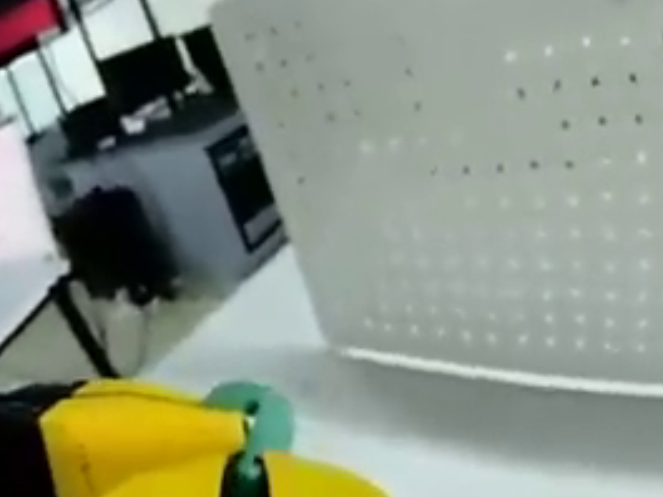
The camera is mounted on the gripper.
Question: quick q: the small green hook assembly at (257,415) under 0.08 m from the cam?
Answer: No

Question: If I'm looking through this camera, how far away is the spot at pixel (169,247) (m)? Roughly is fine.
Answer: It's about 2.7 m away.

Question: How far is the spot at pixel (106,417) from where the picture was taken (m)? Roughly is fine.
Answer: I'd estimate 0.1 m.

